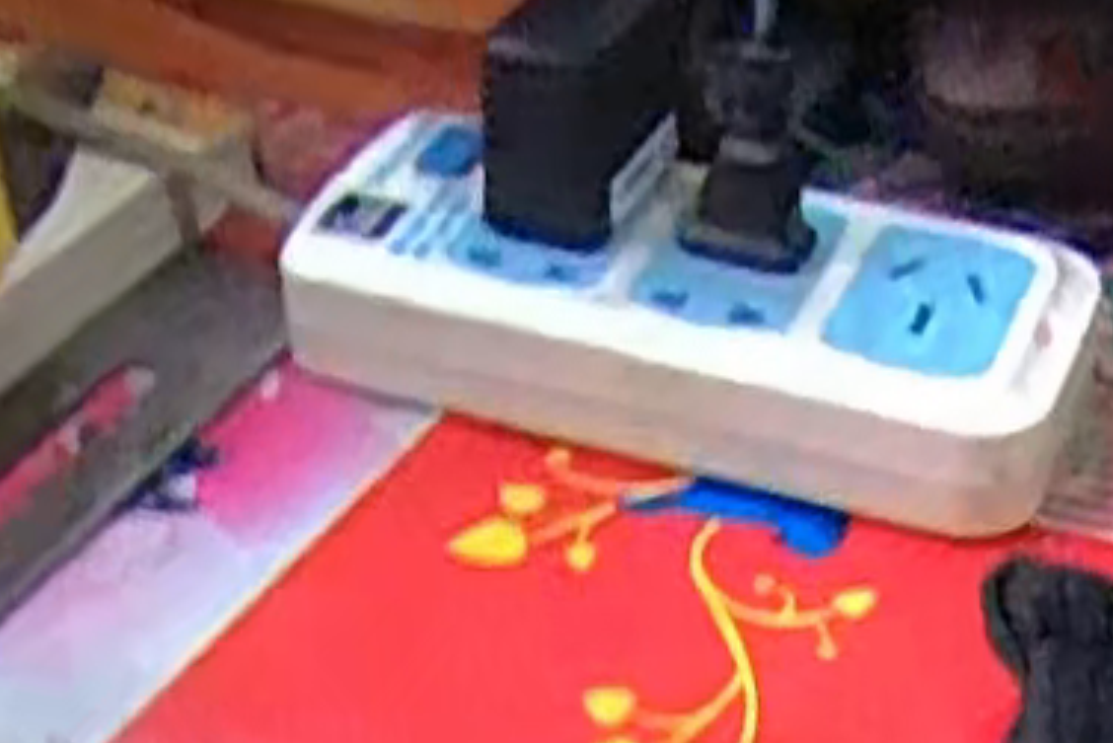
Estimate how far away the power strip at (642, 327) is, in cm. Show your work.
Opposite edges: (298, 218), (1084, 416)
Real span ≈ 17.3 cm
Span in the image = sqrt((1084 - 298)^2 + (416 - 218)^2) = 811 px
Focal length ≈ 2050 px
Depth = focal length * real span / span in the image = 2050 * 17.3 / 811 = 43.7 cm
